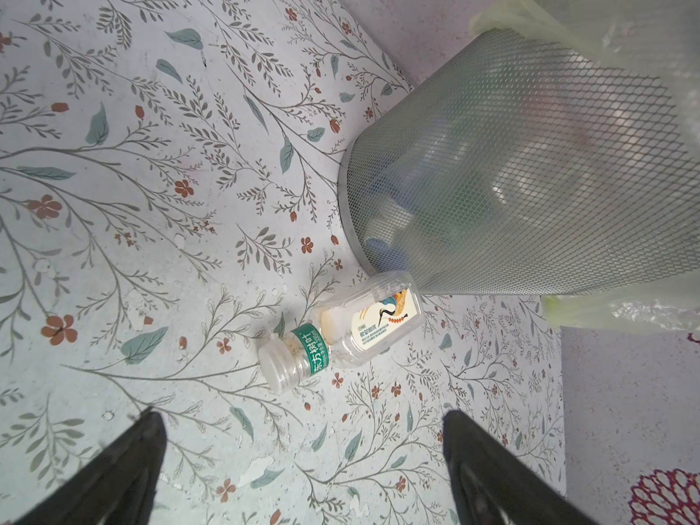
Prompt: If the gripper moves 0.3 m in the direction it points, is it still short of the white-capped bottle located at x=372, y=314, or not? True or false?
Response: false

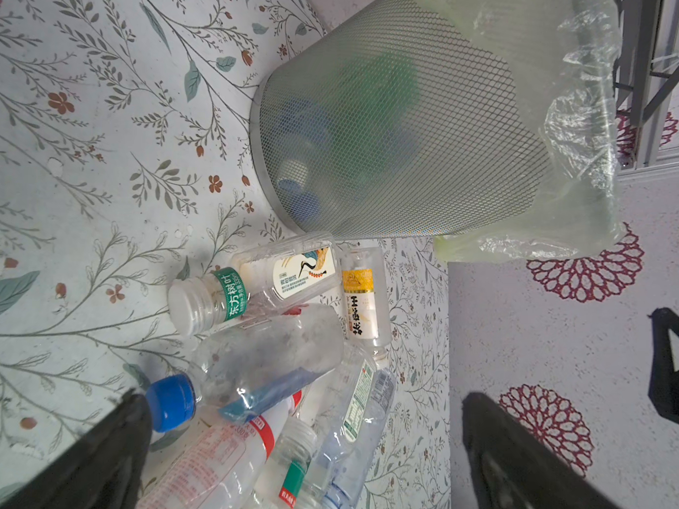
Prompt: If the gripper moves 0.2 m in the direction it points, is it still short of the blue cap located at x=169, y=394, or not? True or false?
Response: false

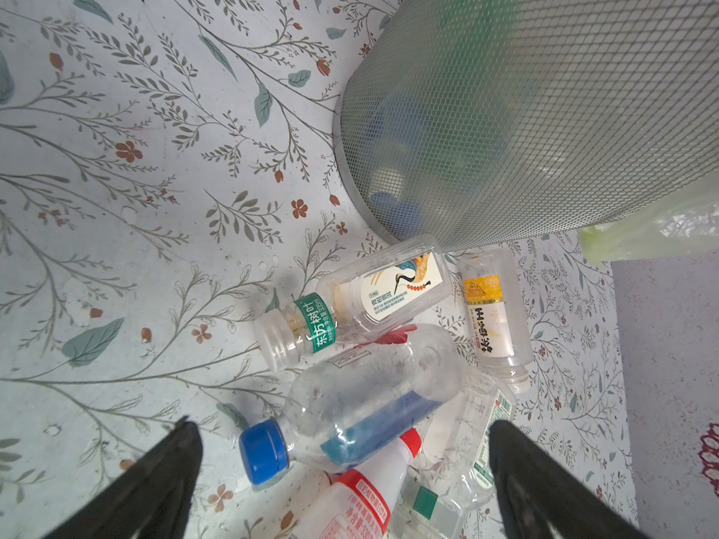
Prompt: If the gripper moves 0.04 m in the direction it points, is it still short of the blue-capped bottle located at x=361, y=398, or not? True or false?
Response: true

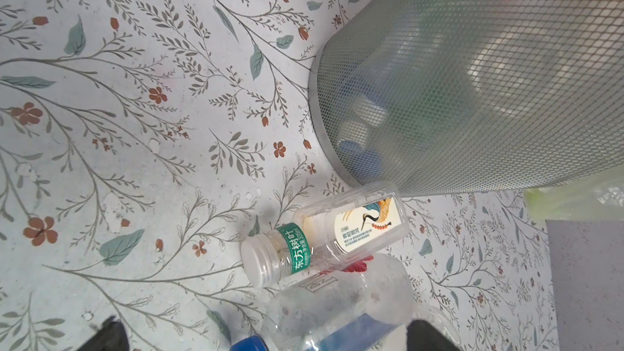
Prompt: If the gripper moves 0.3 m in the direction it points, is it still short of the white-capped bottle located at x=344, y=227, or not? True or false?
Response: false

